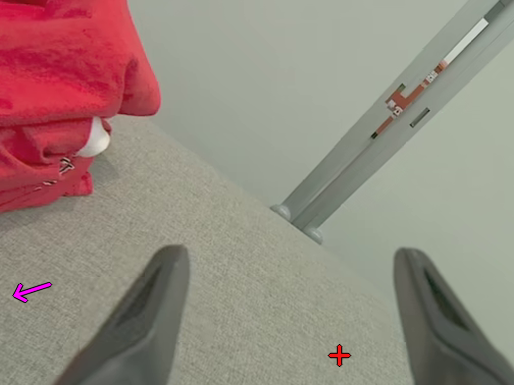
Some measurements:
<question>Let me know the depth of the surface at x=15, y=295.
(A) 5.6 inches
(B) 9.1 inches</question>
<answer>(B)</answer>
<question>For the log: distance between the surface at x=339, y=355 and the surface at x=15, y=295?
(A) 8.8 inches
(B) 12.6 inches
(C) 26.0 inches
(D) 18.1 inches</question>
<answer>(A)</answer>
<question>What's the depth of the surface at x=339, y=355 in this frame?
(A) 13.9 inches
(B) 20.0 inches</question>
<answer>(A)</answer>
